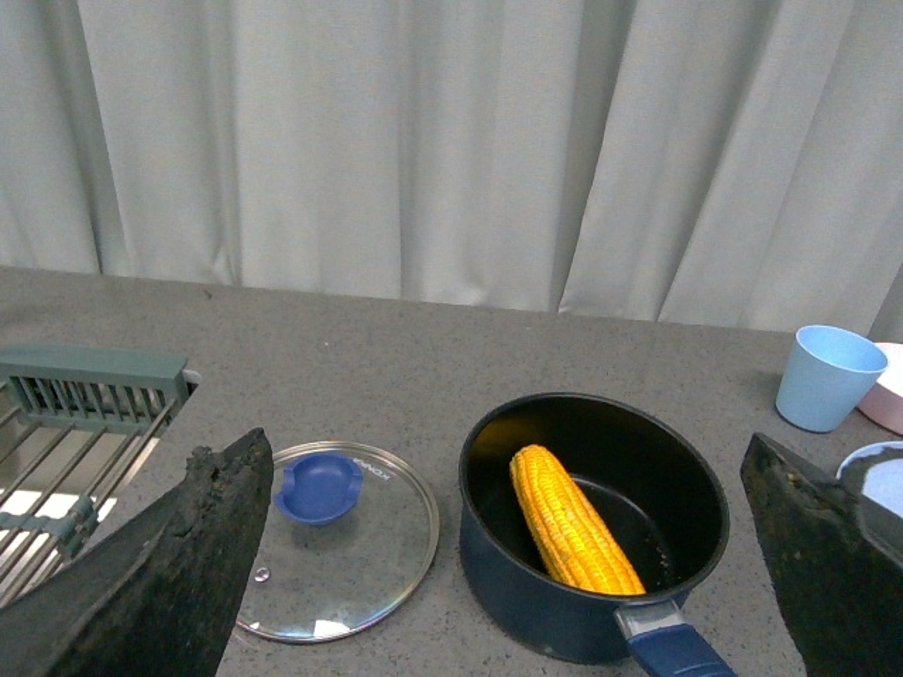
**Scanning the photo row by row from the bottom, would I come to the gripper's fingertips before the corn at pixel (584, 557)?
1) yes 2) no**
2

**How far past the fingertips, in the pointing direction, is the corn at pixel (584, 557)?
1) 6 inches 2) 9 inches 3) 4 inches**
1

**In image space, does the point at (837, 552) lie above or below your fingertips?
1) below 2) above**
1

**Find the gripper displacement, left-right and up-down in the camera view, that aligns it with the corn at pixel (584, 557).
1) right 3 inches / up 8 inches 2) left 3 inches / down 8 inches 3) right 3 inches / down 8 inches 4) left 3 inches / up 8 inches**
3

